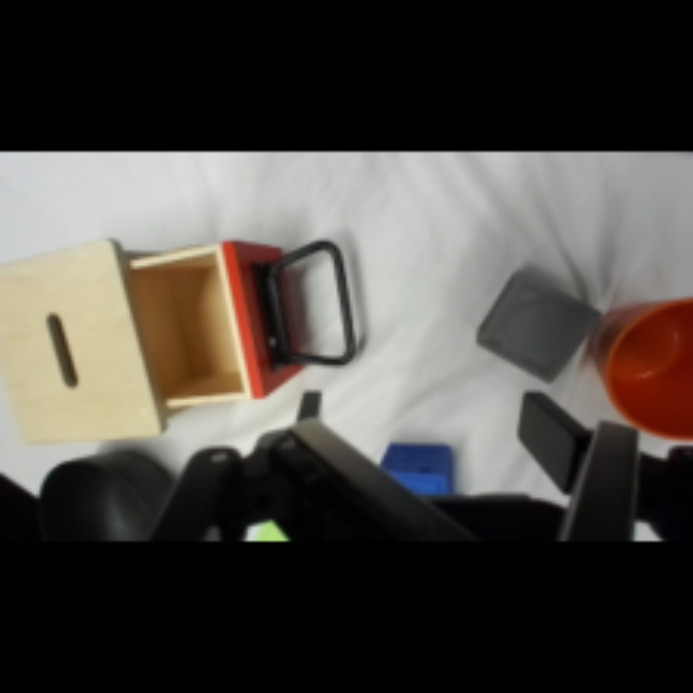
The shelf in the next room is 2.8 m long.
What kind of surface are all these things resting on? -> A wrinkled white cloth
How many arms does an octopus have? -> Eight
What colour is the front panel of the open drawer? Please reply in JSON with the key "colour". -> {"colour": "red"}
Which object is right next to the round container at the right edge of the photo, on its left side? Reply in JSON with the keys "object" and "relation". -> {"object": "grey block", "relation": "next to"}
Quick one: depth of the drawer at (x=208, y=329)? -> 37.7 centimeters
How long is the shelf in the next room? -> 2.8 m
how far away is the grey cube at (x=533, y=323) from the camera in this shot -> 26.6 centimeters
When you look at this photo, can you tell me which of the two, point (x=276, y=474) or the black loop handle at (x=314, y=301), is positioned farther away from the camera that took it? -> The black loop handle at (x=314, y=301)
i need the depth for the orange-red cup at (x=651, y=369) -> 28.2 centimeters
